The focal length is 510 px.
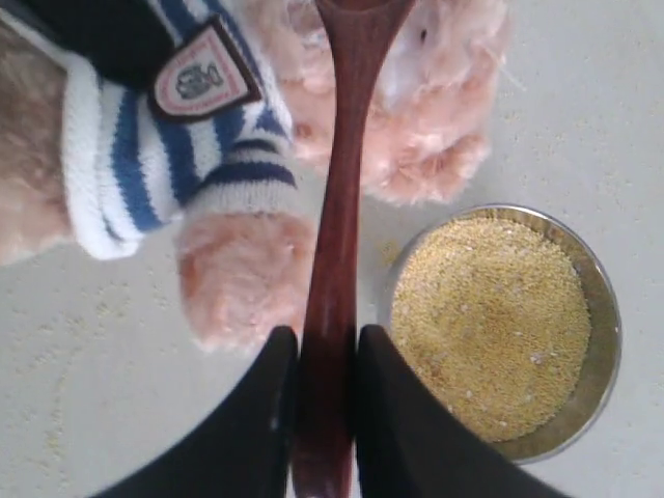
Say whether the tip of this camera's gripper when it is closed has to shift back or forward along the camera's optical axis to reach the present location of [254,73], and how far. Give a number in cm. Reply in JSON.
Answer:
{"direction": "forward", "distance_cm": 4.5}

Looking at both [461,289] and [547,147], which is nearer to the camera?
[461,289]

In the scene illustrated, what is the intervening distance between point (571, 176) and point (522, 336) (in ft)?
0.452

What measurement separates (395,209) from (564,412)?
0.507ft

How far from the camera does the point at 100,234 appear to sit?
6.63 inches

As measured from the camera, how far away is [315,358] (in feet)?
0.327

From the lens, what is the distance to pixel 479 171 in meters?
0.361

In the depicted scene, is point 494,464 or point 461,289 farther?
point 461,289

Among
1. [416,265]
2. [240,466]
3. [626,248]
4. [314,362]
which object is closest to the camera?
[240,466]

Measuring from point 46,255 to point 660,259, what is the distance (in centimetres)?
41.3

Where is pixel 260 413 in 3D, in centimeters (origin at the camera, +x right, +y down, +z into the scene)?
(-1.1, 2.9, 8.0)

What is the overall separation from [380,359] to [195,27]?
12.7cm

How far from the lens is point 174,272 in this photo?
12.09 inches

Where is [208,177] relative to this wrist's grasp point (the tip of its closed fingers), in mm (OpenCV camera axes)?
(-40, -48, 49)

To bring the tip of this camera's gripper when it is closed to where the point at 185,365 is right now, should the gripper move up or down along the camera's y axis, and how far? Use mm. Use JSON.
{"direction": "down", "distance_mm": 49}

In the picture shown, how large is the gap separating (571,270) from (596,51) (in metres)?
0.199

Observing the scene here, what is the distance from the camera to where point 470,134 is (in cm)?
20.8

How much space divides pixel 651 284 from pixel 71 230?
1.240 ft

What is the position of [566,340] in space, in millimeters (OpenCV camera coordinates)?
(138, 66, 300)

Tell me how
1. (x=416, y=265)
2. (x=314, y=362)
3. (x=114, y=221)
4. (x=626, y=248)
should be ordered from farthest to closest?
(x=626, y=248) > (x=416, y=265) > (x=114, y=221) > (x=314, y=362)

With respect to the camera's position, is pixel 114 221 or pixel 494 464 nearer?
pixel 494 464

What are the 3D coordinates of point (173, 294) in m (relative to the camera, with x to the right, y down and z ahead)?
(-0.093, 0.040, 0.305)

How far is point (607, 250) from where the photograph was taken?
0.369m

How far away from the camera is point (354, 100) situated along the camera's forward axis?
0.119m

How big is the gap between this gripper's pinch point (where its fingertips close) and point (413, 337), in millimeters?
171

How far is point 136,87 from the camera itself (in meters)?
0.167

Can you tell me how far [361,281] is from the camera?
329 mm
